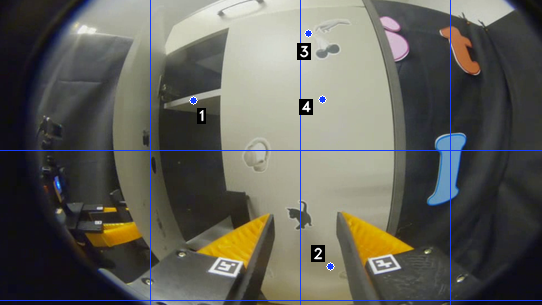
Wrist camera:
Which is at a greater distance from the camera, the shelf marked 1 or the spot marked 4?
I think the shelf marked 1.
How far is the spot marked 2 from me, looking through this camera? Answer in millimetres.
The camera is 250 millimeters from the spot marked 2.
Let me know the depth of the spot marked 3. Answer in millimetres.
The camera is 213 millimeters from the spot marked 3.
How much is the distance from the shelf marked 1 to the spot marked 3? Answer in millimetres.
Roughly 302 millimeters in a straight line.
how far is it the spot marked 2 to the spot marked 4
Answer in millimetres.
I'd say 316 millimeters.
